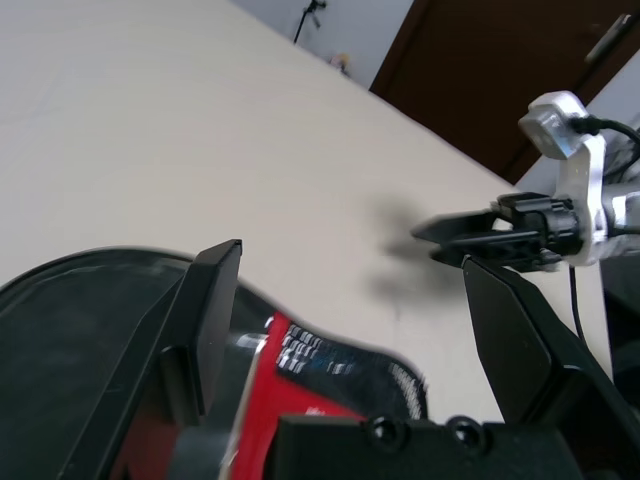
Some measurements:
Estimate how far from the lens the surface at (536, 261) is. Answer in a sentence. That's 311 mm.
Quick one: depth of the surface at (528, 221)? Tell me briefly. 305 mm from the camera.
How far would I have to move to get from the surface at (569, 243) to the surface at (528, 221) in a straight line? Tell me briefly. Just about 36 mm.
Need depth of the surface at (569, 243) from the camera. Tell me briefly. 304 mm.
